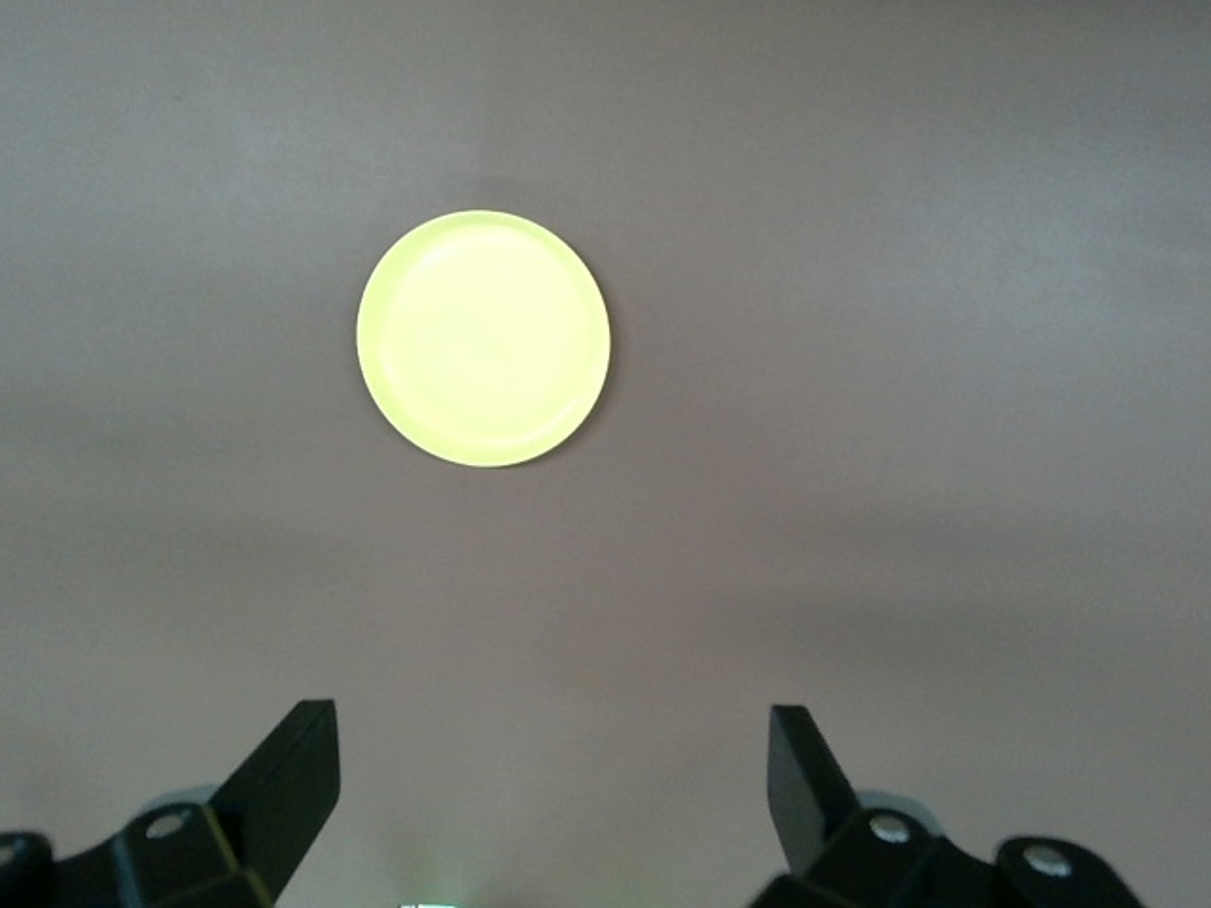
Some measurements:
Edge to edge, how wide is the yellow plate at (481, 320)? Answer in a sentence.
The width of the yellow plate at (481, 320) is 18.3 cm.

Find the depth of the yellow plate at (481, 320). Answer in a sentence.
The yellow plate at (481, 320) is at a depth of 54.1 cm.

